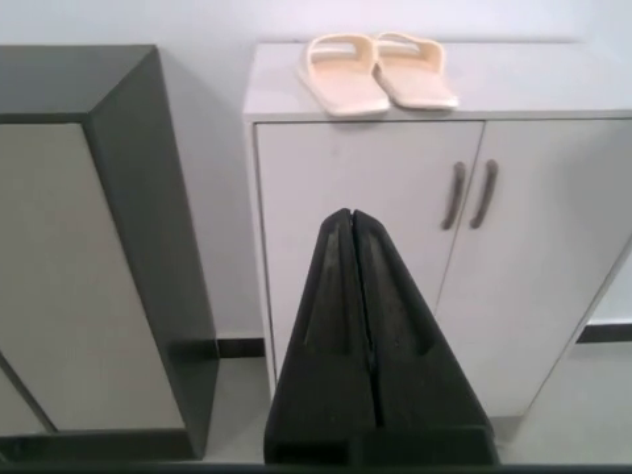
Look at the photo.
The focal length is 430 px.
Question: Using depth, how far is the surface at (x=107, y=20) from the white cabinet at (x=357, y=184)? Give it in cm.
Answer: About 42.0cm, straight-line.

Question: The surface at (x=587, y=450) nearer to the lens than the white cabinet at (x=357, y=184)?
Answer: no

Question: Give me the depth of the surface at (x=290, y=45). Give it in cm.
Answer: Depth: 56.8cm.

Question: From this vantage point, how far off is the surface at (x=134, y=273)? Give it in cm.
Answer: It's about 53.8cm away.

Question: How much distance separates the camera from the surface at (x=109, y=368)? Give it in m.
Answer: Somewhere near 0.632m.

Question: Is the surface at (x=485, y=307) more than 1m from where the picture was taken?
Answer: no

